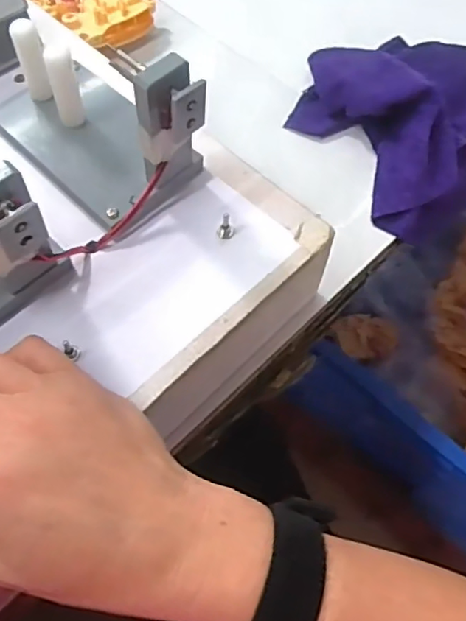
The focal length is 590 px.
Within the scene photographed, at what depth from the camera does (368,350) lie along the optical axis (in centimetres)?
88.6

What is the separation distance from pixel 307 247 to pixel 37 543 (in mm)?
189

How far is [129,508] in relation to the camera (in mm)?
221

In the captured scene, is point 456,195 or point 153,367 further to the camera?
point 456,195

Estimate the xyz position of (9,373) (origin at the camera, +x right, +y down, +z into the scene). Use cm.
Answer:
(-9.4, 2.6, 24.4)

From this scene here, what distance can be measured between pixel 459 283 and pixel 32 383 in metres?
0.82

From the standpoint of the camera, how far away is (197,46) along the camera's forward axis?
1.569ft

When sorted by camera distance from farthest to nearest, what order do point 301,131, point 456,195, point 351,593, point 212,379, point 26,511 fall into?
1. point 456,195
2. point 301,131
3. point 212,379
4. point 351,593
5. point 26,511

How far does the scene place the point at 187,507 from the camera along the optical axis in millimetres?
236

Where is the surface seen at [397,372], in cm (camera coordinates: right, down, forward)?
(22.7, 8.3, 84.7)

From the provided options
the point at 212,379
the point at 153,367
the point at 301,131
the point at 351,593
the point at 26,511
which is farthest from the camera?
the point at 301,131

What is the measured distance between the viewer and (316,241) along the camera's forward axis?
1.044 ft

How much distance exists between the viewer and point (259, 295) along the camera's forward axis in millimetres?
298

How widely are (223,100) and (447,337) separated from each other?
0.56 m

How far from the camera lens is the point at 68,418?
9.12 inches

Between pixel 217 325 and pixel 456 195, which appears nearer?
pixel 217 325

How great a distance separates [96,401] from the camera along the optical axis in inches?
9.71

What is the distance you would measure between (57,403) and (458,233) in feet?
2.89

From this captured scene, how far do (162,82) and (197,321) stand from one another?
0.379ft

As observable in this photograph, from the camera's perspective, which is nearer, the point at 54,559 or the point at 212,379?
the point at 54,559

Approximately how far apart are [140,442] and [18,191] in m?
0.12

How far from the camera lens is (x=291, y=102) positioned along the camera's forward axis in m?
0.45

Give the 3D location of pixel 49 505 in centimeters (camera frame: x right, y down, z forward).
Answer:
(-6.4, 6.7, 20.9)
